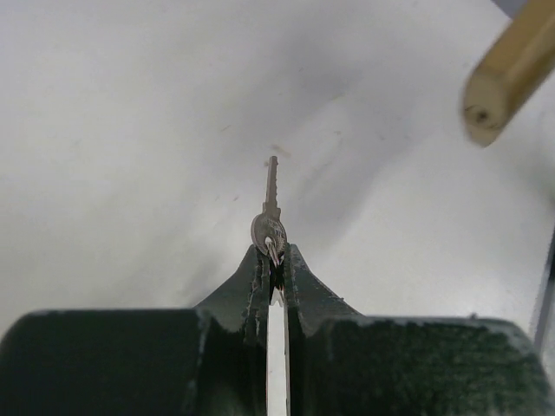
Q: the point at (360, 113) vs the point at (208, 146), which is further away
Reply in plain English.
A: The point at (360, 113) is deeper.
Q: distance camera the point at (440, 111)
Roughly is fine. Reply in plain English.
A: 34 cm from the camera.
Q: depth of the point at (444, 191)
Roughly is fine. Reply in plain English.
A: Roughly 29 cm from the viewpoint.
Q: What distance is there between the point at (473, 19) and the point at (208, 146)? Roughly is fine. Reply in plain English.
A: 44 cm
